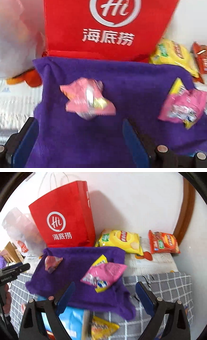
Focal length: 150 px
[request] The small pink snack packet at (x=88, y=100): more than 0.49 m from the lens or not?
[reply] Nope
[request] Compare pixel (x=94, y=165) with the larger pink packet at (x=183, y=107): which one is closer to the camera?
[reply] Pixel (x=94, y=165)
[request] Tell me how far it is between the small pink snack packet at (x=88, y=100) and the red paper bag at (x=112, y=7). Measure in m. A rough figure will do.
[reply] 0.15 m
[request] What's the z-distance of the red paper bag at (x=112, y=7) from the camera, in m? A rough figure will do.
[reply] 0.21 m
